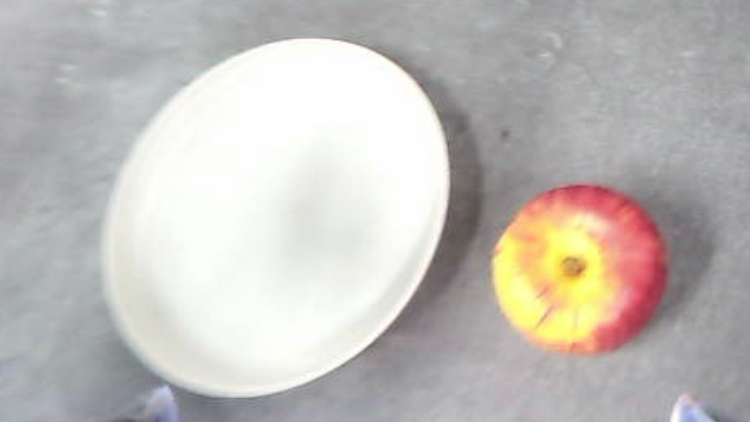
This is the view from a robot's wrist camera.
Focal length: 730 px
1. Would the apple be right of centre in a horizontally flipped copy of this image?
[A] yes [B] no
B
2. Are both of these false from the camera's view: 'the apple is left of the gripper' and 'the gripper is right of the apple'?
[A] yes [B] no
A
